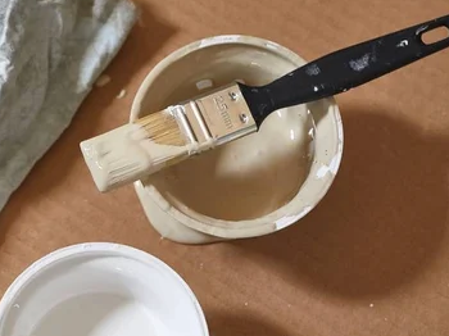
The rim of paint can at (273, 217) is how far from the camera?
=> Approximately 24.0 inches.
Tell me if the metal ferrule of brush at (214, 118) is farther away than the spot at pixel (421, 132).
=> No.
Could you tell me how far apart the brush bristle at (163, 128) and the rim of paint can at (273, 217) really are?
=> Approximately 3.1 inches.
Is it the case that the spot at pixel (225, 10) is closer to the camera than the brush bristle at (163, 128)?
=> No.
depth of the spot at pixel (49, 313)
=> Approximately 25.3 inches.
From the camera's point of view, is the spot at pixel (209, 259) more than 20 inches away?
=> Yes.
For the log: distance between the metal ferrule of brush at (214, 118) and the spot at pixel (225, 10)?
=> Approximately 5.6 inches.
